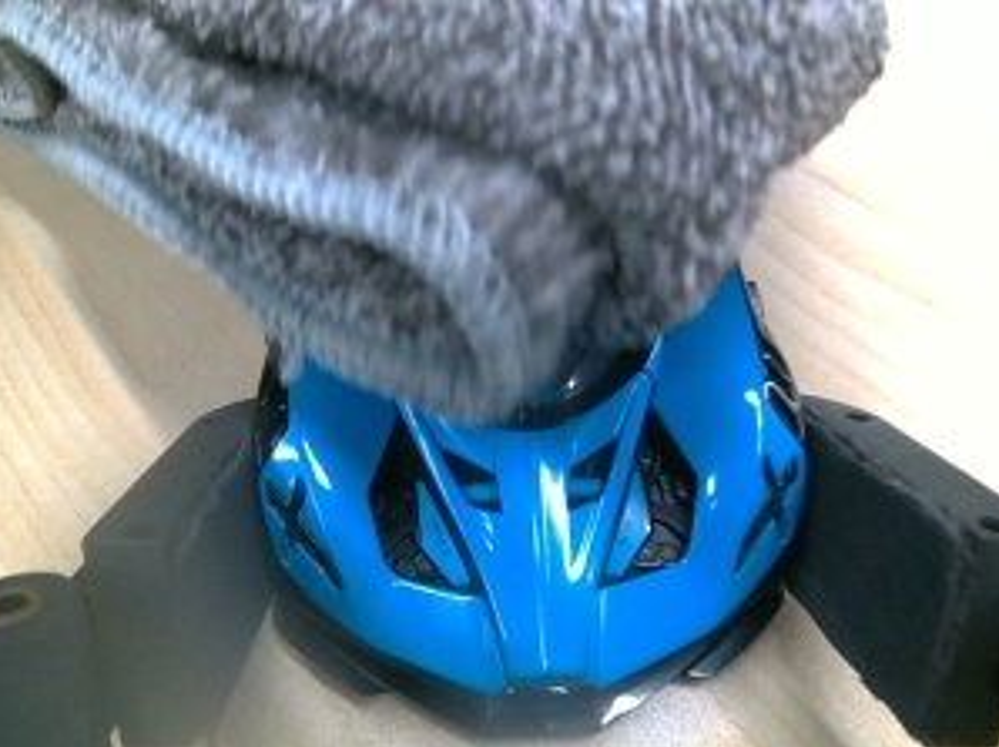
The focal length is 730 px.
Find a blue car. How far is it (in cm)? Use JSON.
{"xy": [527, 557], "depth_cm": 7.2}
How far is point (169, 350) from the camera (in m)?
0.122
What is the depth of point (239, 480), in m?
0.076
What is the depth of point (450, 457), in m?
0.075
